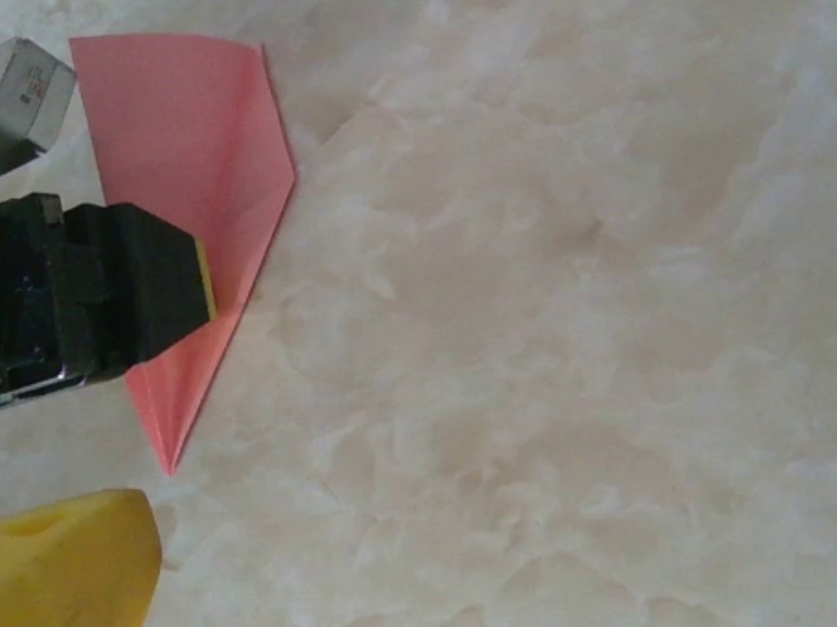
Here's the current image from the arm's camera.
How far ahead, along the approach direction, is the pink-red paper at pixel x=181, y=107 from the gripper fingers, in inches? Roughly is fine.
around 11 in

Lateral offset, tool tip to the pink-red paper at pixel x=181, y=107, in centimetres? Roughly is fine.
left by 15 cm

